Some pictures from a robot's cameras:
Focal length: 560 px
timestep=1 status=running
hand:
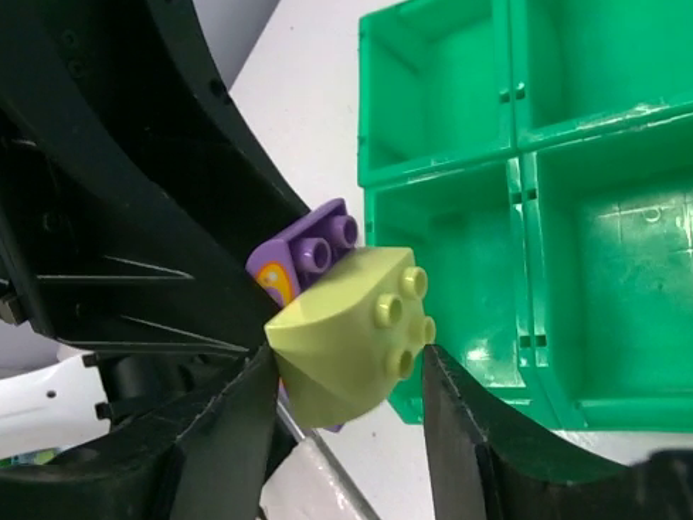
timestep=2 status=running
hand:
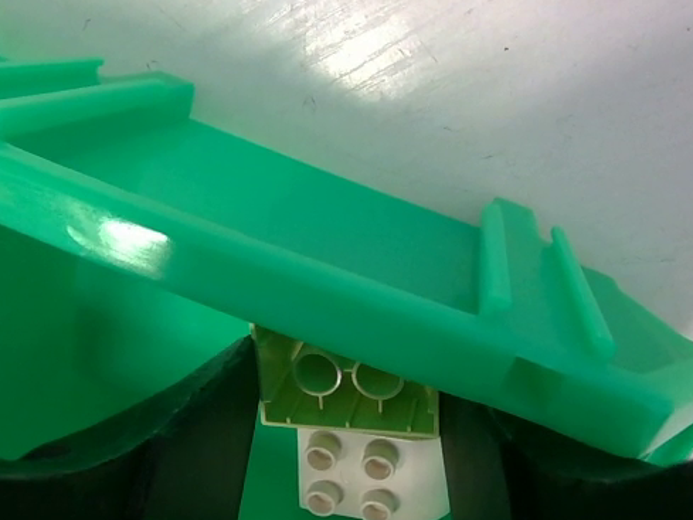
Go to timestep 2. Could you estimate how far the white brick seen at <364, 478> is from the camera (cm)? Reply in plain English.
About 15.1cm from the camera.
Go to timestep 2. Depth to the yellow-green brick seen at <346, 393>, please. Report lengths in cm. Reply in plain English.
14.6cm.
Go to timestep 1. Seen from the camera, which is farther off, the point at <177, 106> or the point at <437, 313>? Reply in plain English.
The more distant is the point at <437, 313>.
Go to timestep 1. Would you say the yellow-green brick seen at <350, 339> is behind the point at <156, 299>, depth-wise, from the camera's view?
no
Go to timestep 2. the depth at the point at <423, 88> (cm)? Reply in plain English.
Close to 13.3cm.
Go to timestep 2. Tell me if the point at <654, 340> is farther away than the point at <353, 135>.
no
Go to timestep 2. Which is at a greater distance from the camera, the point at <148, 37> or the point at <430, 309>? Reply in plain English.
The point at <148, 37> is more distant.
